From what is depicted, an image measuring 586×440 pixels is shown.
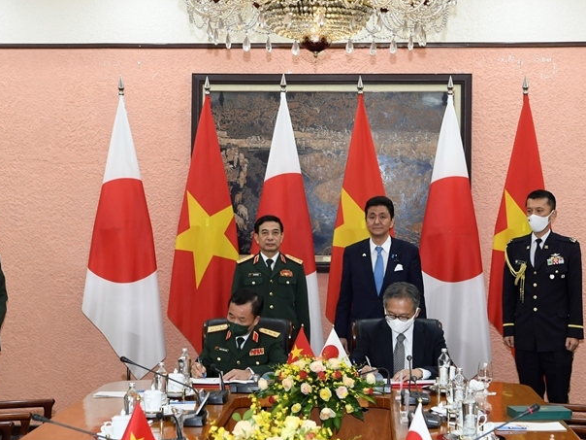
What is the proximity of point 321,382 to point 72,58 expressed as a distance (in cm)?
379

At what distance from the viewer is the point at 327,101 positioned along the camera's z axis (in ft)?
20.8

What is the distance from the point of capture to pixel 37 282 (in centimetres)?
648

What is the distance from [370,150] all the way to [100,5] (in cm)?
207

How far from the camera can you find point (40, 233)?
254 inches

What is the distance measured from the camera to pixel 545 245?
542 centimetres

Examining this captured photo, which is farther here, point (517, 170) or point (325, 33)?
point (517, 170)

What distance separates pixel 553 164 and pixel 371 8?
292 centimetres

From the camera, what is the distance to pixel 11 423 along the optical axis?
13.5 feet

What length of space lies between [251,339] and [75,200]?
7.12 feet

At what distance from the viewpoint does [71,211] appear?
21.2 feet

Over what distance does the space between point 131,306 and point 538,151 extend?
2828 mm

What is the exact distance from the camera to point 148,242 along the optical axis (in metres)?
6.22

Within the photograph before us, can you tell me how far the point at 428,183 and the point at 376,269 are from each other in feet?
3.05

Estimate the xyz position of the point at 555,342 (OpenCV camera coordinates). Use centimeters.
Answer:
(149, 69, 537)

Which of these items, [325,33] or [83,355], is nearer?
[325,33]

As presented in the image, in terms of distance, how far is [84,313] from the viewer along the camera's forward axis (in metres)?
6.12

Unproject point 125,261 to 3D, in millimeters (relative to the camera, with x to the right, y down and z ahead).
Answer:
(-1066, 265, 6139)

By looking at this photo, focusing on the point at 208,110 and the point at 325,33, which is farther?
the point at 208,110

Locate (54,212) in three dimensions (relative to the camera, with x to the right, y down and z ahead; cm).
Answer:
(-159, -5, 646)

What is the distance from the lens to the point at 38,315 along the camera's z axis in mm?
6490
